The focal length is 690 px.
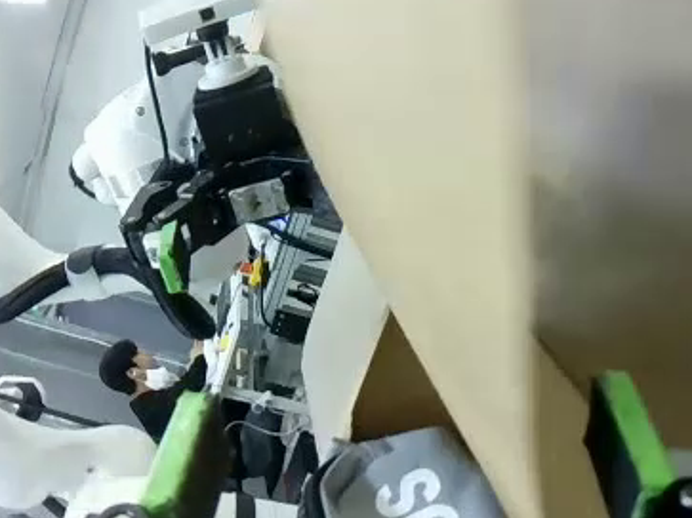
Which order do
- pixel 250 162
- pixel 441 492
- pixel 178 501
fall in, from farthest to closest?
pixel 250 162, pixel 441 492, pixel 178 501

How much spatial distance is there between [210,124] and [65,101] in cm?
576.4

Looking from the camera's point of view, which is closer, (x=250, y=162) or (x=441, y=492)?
(x=441, y=492)

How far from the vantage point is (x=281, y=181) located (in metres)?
0.374

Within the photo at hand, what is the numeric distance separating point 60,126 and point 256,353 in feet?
13.479

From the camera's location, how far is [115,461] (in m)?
0.806

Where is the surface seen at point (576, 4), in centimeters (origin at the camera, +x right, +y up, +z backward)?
(15.4, 16.9, -42.0)

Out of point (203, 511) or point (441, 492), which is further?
point (441, 492)

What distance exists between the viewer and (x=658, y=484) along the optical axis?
0.327ft

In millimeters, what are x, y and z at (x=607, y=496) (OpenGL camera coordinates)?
(49, -46, -119)

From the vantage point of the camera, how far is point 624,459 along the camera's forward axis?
0.360ft

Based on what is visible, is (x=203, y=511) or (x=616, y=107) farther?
(x=616, y=107)

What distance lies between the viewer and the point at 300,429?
2519 mm

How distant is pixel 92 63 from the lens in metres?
5.425

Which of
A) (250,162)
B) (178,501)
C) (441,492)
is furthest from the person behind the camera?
(250,162)

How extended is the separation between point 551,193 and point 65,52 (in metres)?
5.777

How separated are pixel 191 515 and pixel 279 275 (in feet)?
6.605

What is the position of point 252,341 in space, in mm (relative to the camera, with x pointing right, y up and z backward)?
(-326, -291, -2382)

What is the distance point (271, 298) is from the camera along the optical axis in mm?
2174

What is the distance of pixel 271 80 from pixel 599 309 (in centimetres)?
22.6

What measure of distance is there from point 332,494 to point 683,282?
0.670ft

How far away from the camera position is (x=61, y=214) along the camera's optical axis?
5.760 meters

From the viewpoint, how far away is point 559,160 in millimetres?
405
